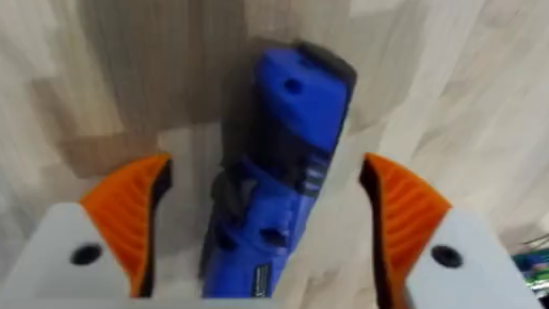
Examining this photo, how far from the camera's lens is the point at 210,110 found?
18.3 cm

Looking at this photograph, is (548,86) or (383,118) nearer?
(383,118)

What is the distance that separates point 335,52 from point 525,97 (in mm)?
141

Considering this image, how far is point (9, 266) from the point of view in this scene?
0.213 m

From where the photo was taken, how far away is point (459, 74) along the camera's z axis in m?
0.216

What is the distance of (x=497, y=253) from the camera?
0.465 ft

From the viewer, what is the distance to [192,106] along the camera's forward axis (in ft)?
0.585

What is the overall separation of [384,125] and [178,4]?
0.436 feet

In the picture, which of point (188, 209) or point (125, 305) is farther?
point (188, 209)

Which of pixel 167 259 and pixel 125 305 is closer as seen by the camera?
pixel 125 305

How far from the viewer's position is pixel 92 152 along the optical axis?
7.04 inches

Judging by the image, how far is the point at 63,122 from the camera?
0.164 metres

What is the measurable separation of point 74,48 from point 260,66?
7.8cm

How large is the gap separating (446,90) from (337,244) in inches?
5.49

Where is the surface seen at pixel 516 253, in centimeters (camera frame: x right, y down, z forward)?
(24.9, 10.2, 41.5)

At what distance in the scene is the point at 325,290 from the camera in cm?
34.7

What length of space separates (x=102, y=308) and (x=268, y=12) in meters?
0.123

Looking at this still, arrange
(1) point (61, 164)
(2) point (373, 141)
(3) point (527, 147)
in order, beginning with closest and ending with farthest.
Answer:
1. (1) point (61, 164)
2. (2) point (373, 141)
3. (3) point (527, 147)

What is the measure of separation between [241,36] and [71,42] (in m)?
0.066

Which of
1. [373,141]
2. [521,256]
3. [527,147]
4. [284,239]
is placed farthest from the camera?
[521,256]

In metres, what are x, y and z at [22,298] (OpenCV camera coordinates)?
(-0.074, 0.043, 0.112)

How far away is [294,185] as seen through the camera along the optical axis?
192mm

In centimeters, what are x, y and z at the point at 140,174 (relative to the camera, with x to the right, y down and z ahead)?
(-6.2, 0.9, 17.5)
